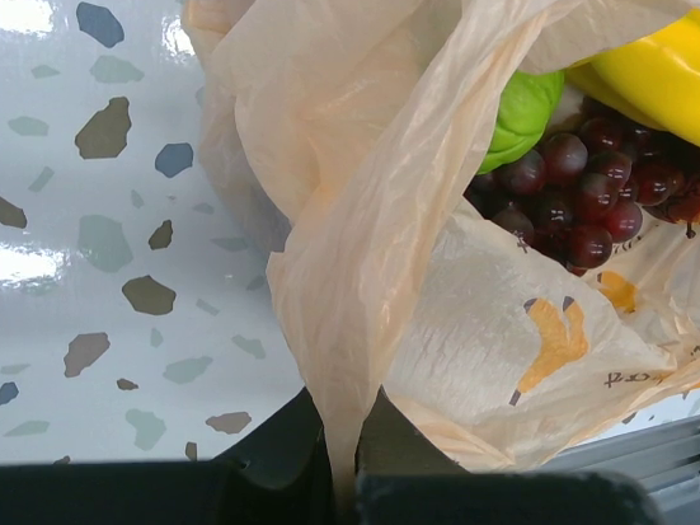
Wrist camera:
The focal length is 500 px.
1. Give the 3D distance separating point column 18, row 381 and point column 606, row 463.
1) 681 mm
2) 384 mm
2)
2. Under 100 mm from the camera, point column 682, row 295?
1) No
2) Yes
1)
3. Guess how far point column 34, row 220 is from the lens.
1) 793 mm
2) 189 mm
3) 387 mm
2)
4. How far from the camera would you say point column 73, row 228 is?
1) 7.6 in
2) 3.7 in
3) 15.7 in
1)
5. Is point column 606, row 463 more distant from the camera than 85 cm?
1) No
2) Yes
1)
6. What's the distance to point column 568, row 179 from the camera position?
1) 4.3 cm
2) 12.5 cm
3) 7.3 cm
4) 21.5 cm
4)
